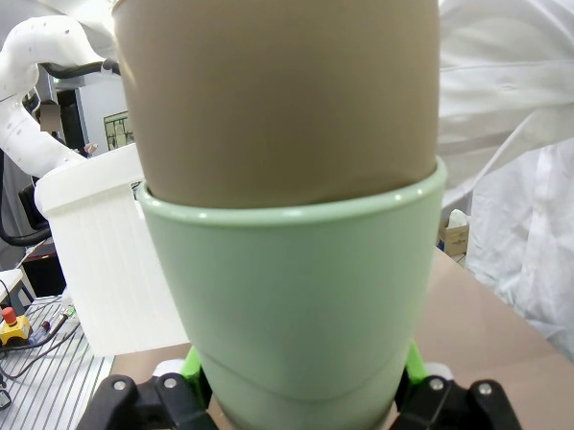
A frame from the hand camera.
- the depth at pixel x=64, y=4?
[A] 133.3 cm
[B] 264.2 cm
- B
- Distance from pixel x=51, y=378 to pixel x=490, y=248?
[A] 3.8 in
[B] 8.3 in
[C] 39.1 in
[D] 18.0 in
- C
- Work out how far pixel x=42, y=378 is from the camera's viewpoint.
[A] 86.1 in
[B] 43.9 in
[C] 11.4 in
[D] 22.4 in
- D
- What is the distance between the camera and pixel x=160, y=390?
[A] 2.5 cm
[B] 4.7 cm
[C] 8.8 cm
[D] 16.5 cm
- C
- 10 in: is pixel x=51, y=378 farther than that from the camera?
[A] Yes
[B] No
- A
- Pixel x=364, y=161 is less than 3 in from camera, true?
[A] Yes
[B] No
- A
